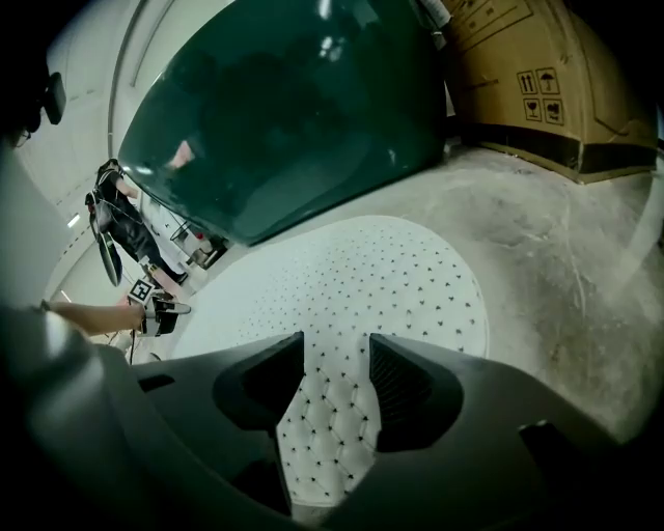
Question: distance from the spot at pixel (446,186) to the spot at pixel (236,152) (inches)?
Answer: 18 in

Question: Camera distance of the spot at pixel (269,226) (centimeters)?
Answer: 46 cm

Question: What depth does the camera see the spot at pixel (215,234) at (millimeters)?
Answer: 821 mm

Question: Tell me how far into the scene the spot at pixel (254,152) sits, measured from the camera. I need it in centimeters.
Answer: 29 cm

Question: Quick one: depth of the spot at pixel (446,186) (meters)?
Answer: 0.24 m

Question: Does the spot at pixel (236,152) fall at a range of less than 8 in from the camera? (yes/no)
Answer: No

